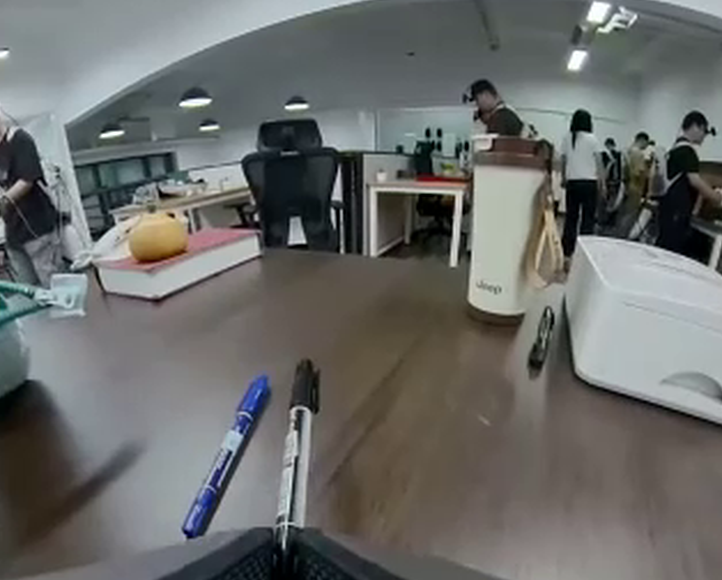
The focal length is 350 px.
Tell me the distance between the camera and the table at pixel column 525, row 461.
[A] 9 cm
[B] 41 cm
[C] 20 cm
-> [C] 20 cm
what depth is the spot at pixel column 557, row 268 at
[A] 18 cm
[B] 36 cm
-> [B] 36 cm
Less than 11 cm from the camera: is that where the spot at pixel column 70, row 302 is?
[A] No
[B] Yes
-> [A] No
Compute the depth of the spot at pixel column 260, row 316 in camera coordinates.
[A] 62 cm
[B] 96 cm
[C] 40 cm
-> [C] 40 cm
